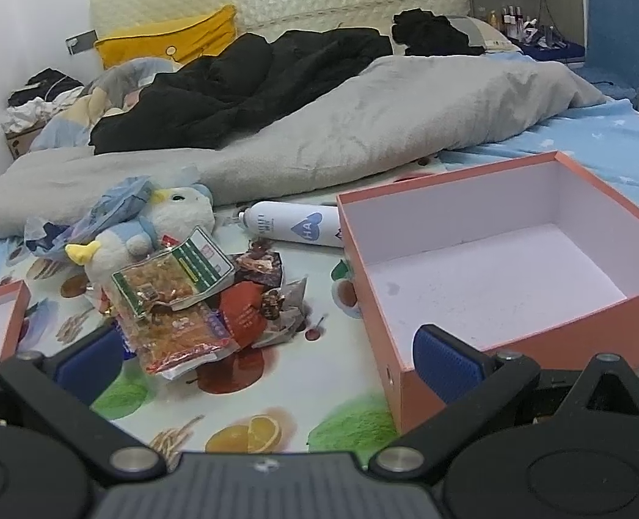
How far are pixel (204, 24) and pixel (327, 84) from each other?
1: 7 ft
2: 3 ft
2: 3 ft
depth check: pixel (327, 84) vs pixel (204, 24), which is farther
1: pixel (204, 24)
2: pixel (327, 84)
1: pixel (204, 24)
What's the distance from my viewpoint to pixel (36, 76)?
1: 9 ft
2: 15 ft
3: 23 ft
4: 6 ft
4: 6 ft
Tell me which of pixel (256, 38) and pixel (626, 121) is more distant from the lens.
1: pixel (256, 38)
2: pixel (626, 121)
1: pixel (256, 38)
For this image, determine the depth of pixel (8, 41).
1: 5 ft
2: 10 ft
1: 5 ft
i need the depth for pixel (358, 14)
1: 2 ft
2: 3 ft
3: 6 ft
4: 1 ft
3: 6 ft
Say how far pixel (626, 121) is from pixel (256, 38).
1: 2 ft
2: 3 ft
2: 3 ft
